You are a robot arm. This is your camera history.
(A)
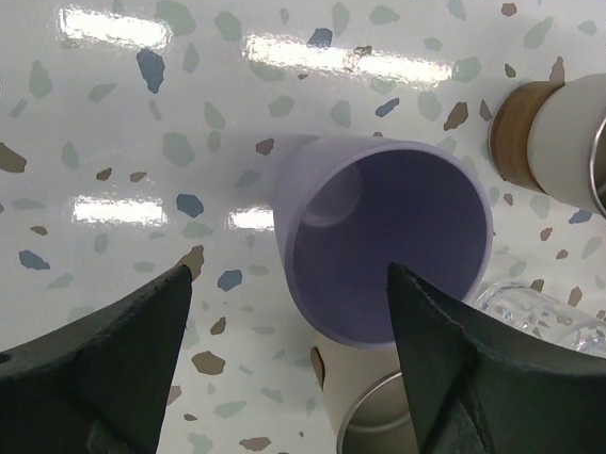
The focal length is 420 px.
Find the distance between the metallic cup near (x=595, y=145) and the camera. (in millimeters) 181
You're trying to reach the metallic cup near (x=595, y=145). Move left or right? right
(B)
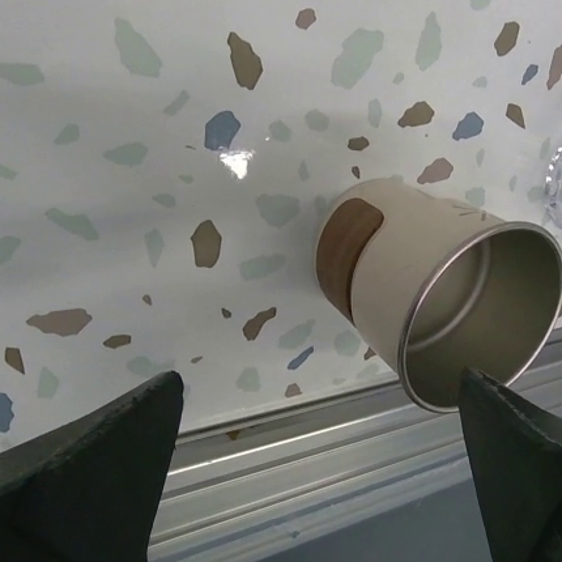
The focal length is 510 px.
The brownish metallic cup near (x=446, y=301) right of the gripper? Yes.
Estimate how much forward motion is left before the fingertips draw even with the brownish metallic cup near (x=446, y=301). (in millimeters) 78
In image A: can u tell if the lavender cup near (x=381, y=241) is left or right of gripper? right
